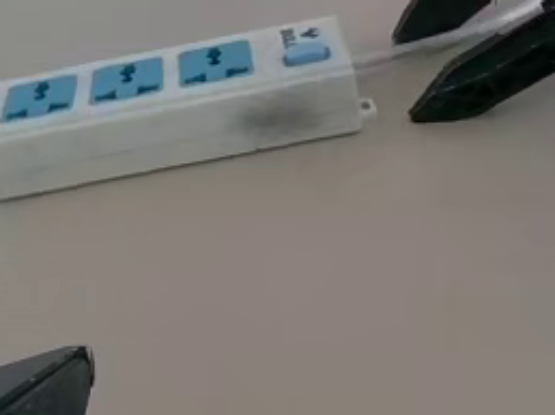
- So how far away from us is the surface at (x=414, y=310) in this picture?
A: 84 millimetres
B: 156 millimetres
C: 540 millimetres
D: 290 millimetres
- D: 290 millimetres
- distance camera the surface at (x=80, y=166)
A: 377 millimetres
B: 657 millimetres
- A: 377 millimetres
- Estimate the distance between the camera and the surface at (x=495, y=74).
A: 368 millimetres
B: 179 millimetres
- A: 368 millimetres
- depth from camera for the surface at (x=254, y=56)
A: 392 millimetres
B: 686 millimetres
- A: 392 millimetres
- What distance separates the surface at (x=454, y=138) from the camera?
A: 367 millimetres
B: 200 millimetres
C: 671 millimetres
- A: 367 millimetres
